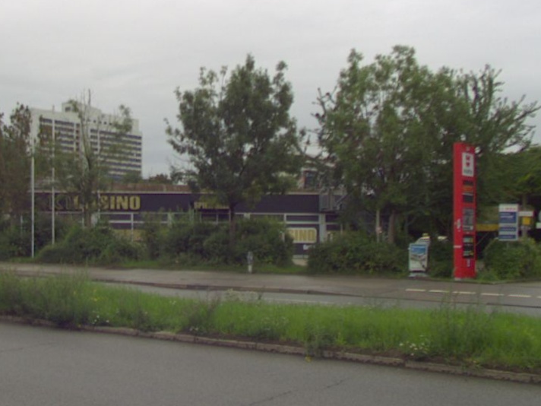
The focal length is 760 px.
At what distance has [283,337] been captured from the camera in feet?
29.6

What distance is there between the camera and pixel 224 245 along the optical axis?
31824 mm

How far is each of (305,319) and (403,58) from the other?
2206 centimetres

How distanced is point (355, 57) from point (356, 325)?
22444 mm

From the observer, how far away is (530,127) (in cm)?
2975

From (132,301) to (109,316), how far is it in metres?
0.71

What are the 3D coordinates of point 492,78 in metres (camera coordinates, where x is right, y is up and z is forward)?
(7.61, 4.25, 29.16)

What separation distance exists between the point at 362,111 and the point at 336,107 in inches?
41.1

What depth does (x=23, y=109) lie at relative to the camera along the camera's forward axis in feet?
134

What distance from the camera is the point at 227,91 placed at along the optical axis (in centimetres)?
3136

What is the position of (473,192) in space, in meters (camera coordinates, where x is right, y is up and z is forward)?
(6.79, 0.33, 28.20)

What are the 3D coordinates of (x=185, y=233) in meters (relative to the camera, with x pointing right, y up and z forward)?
(-3.79, -1.31, 33.94)

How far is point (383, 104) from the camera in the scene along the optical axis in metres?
30.6

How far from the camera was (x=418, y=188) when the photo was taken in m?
28.1

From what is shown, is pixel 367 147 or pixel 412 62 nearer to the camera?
pixel 367 147

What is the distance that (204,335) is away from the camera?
9.66m

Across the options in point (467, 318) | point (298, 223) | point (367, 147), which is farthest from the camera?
point (298, 223)

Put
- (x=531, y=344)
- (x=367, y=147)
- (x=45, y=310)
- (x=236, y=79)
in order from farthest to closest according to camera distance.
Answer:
(x=236, y=79), (x=367, y=147), (x=45, y=310), (x=531, y=344)

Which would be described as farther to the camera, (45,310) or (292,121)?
(292,121)

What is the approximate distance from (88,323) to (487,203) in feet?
68.8

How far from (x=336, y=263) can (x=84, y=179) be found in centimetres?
1489

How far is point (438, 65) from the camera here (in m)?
27.8

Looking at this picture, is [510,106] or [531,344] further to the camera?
[510,106]
